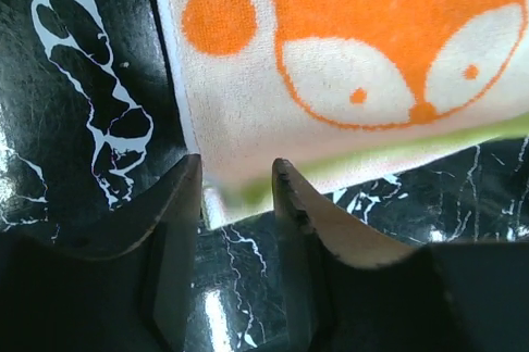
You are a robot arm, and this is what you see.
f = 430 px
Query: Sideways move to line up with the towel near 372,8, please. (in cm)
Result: right by 6.2
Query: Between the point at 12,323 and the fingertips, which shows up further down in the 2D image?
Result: the point at 12,323
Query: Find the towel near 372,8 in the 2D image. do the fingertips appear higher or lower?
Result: lower
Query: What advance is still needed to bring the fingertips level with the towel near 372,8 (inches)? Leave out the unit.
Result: 3.3
